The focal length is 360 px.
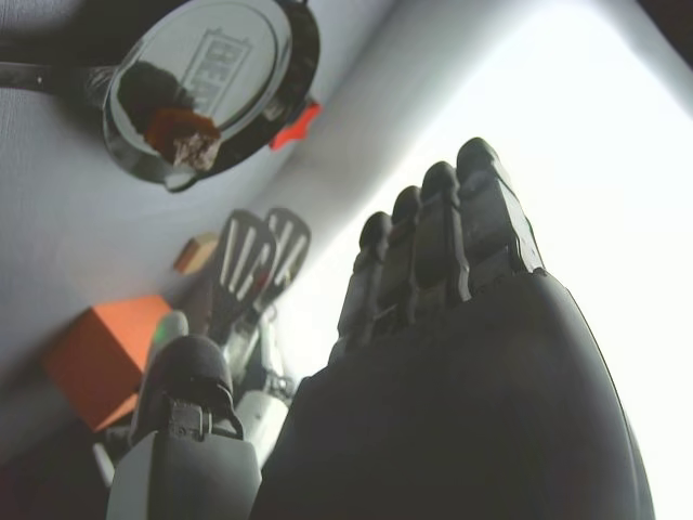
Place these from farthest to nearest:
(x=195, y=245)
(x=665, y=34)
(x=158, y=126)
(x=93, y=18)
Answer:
1. (x=195, y=245)
2. (x=665, y=34)
3. (x=158, y=126)
4. (x=93, y=18)

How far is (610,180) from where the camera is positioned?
361 millimetres

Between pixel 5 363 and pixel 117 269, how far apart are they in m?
0.143

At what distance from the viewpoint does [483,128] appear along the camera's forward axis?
366 millimetres

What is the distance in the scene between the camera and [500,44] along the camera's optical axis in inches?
12.93

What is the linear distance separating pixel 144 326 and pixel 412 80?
40.4 cm

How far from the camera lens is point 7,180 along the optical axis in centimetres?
19.2

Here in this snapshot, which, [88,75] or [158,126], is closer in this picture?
[88,75]

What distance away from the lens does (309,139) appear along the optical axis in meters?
0.406

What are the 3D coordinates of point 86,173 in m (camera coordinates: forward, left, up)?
(0.229, 0.184, 0.067)

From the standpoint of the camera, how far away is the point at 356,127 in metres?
0.388

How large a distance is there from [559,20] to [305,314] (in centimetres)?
43.8

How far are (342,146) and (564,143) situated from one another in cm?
23.1

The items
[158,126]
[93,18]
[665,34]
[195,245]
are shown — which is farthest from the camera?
[195,245]

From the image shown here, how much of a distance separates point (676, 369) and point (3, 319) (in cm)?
69.5

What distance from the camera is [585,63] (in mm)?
324

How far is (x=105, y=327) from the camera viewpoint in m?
0.375

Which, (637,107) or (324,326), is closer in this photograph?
(637,107)

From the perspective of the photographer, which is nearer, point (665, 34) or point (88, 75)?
point (88, 75)

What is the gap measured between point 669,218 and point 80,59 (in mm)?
483

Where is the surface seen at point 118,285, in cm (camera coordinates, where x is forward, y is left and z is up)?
(37.9, 26.9, -1.0)

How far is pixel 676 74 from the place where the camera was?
1.028ft

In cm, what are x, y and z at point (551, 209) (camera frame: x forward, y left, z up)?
(38.7, -19.6, 7.2)
